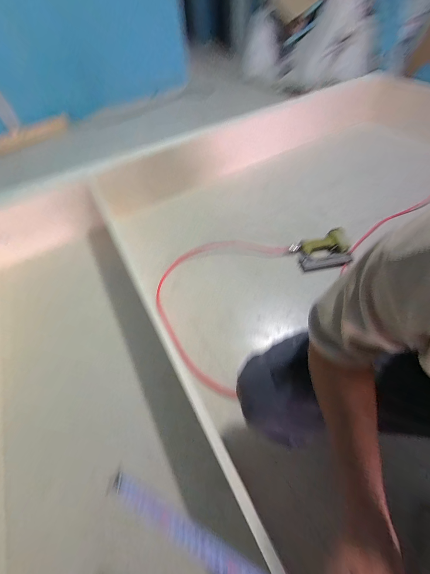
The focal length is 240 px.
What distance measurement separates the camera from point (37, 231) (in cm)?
105.5

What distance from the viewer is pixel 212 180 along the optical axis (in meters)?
1.272

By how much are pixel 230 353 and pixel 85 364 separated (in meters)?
0.642

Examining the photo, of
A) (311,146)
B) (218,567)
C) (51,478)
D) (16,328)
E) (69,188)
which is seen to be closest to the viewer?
(218,567)

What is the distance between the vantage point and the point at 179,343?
79.8 centimetres

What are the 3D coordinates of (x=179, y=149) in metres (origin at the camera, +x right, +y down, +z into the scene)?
(-0.171, -0.659, 1.138)

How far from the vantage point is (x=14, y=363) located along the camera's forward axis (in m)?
0.866

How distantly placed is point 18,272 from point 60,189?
0.404 metres

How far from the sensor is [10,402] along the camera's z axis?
785 mm

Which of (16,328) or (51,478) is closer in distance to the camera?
(51,478)

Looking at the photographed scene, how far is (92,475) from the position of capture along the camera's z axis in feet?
2.425

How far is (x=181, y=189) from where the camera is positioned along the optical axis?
1.210m

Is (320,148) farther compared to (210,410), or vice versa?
(320,148)

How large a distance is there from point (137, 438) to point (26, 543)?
363 millimetres

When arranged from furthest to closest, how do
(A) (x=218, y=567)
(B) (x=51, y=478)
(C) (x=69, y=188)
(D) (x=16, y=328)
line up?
(C) (x=69, y=188) > (D) (x=16, y=328) > (B) (x=51, y=478) > (A) (x=218, y=567)

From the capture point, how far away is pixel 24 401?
81.0 cm

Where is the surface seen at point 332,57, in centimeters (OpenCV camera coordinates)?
(100.0, -195.2, 202.7)

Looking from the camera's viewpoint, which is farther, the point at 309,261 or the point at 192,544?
the point at 309,261

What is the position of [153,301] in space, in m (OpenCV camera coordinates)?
(-0.238, 0.058, 0.926)

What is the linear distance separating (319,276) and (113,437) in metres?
0.990

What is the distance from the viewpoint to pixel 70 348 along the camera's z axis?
100.7cm

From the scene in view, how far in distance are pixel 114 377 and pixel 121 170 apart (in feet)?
2.915

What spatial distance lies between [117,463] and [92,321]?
22.94 inches
